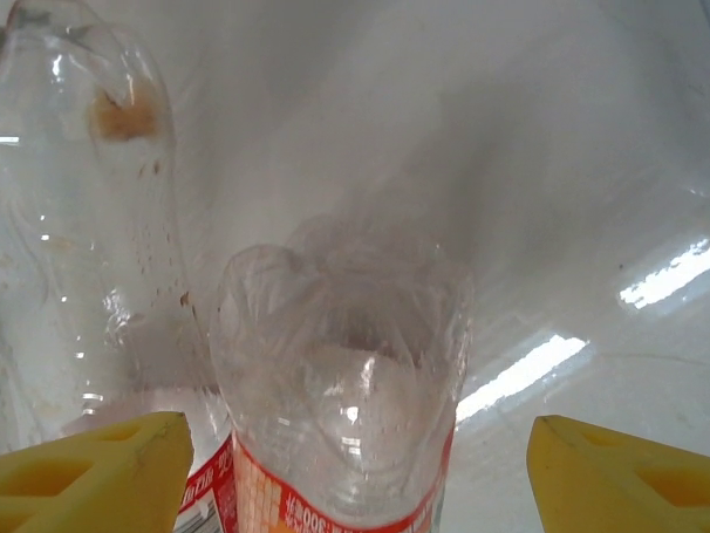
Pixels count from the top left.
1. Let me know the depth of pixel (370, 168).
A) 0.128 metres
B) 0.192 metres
A
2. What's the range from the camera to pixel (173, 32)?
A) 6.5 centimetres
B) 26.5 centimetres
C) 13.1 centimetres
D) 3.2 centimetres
C
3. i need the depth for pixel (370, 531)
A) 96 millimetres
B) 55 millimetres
A
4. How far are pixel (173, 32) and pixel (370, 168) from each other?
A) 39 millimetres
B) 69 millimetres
B
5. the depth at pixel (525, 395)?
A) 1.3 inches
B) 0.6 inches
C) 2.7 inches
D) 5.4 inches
D
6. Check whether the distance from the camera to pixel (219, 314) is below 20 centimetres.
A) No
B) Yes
B
